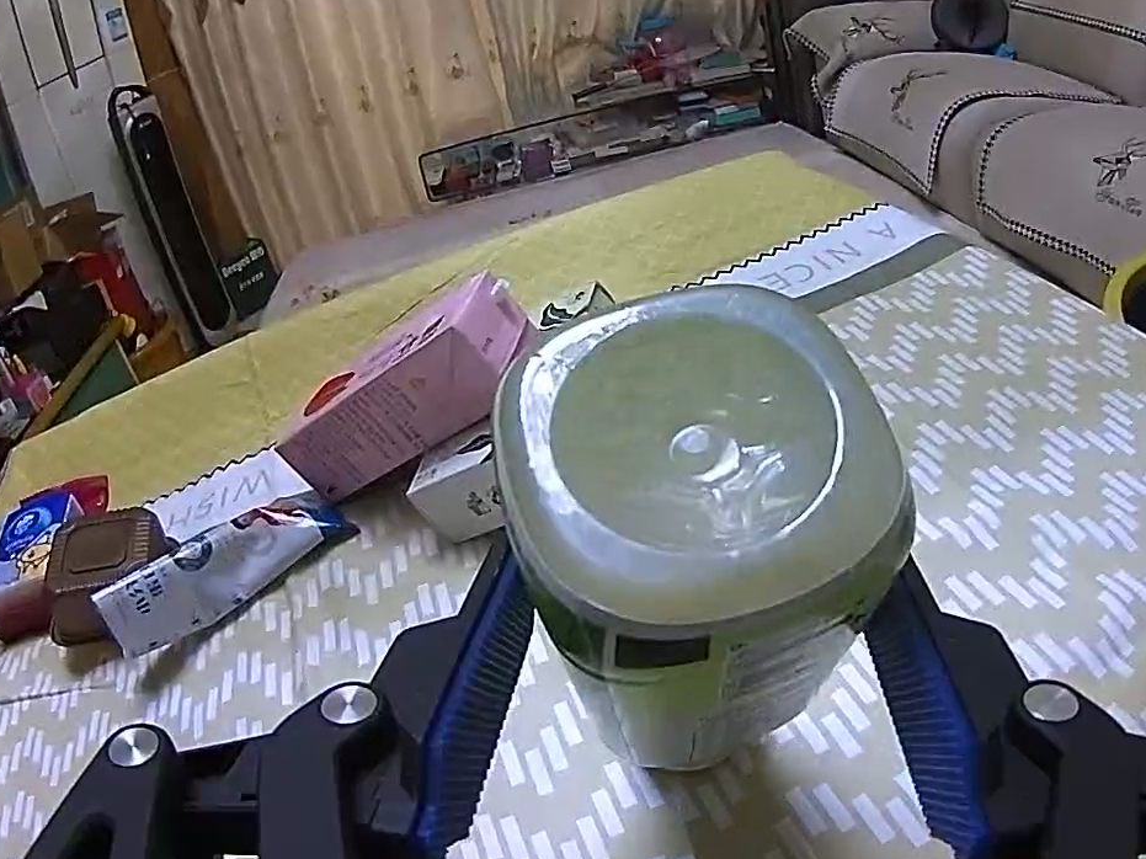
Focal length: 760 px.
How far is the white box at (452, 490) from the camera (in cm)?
29.6
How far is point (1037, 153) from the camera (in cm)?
131.9
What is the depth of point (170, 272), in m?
2.025
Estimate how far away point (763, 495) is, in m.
0.092
